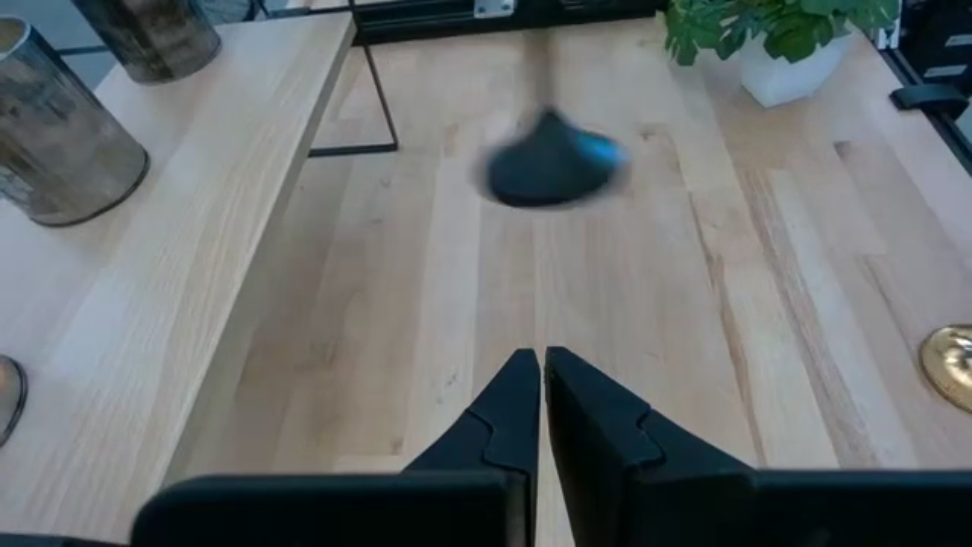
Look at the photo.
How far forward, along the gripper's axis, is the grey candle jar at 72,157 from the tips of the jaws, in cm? 18.4 cm.
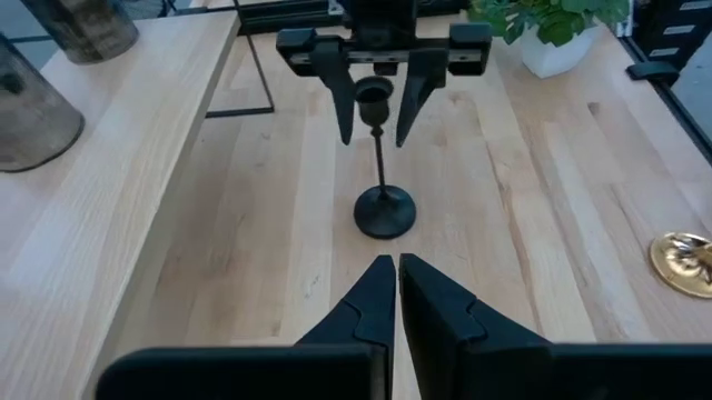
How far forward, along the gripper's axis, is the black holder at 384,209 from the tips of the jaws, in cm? 26.9 cm.
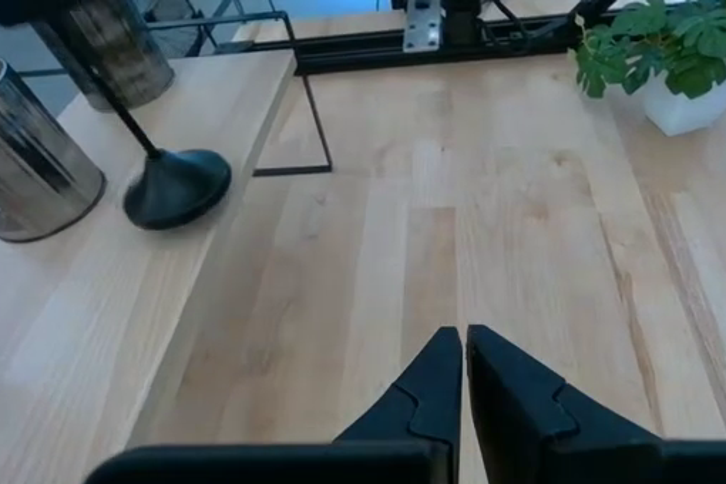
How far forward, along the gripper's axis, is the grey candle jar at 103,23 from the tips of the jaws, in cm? 28.4 cm.
